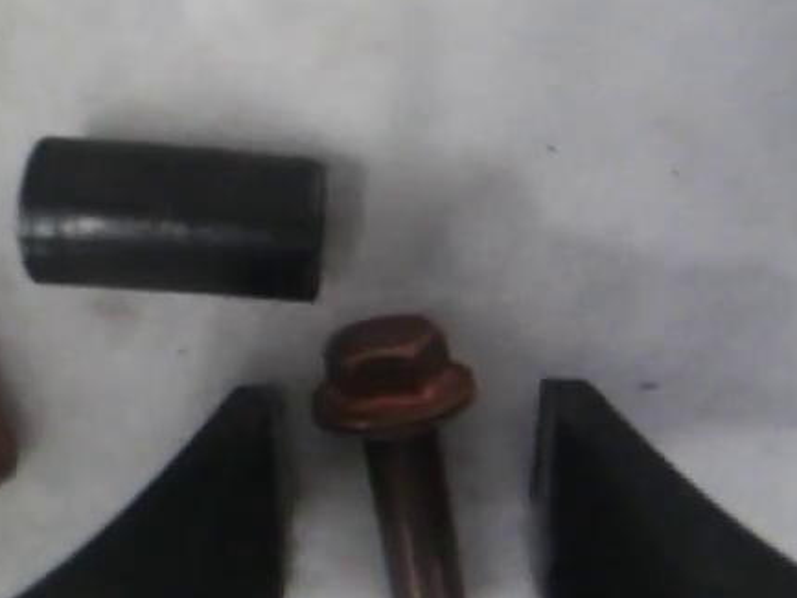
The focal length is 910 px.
Input: how long is the black sleeve actually, not in the image
(Unit: millimetres) Tell me briefly.
Output: 33 millimeters.
Input: Tell me the distance from the viewpoint to the copper bolt. (Unit: millimetres) Tell me briefly.
Output: Roughly 112 millimeters.
Input: Any idea how wide the black sleeve is? (Unit: millimetres) Tell me briefly.
Output: Somewhere near 16 millimeters.
